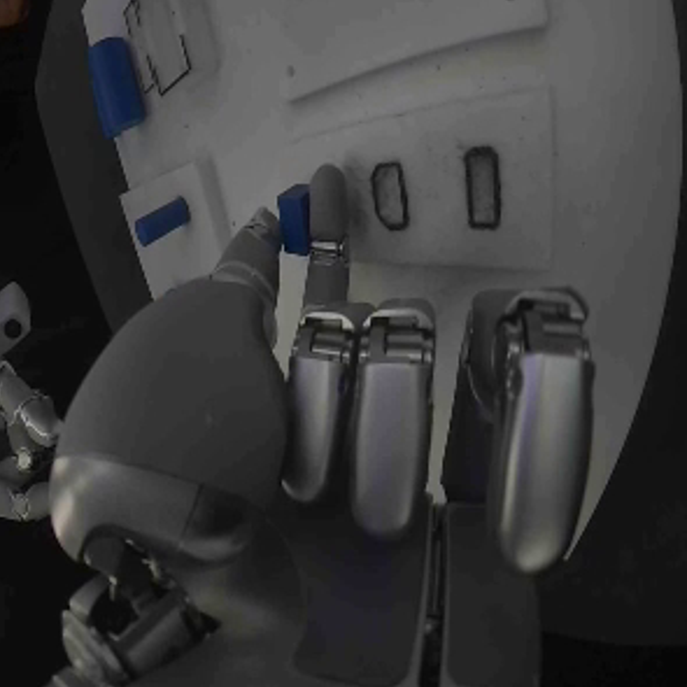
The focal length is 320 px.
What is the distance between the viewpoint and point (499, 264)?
11.7 centimetres

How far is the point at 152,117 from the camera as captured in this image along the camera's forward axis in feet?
0.588

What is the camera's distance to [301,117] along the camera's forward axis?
13.4 cm

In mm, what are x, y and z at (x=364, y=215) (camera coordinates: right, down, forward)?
(10, -45, 137)

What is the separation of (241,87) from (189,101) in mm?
49

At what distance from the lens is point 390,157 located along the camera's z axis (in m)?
0.118

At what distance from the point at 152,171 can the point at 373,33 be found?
0.204 m

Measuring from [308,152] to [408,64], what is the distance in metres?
0.055

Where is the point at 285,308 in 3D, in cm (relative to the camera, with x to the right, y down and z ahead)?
(-3.7, -1.8, 19.9)

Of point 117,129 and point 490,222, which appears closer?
point 490,222

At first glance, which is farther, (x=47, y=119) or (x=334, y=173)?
(x=47, y=119)

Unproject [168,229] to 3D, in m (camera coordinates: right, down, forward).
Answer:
(-0.112, -0.058, 0.176)

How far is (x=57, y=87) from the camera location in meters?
0.237

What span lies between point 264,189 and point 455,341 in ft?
0.394

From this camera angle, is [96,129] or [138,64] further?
[96,129]

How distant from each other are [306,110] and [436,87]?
0.062 meters

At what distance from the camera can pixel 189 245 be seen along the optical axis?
20.3 cm

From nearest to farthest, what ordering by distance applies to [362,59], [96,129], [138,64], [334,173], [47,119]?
1. [362,59]
2. [334,173]
3. [138,64]
4. [96,129]
5. [47,119]

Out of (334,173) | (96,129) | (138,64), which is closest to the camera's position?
(334,173)

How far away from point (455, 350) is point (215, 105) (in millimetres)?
171

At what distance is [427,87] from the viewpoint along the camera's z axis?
0.104 meters

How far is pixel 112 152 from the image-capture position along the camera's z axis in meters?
0.230

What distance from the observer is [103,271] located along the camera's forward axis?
36.0 centimetres
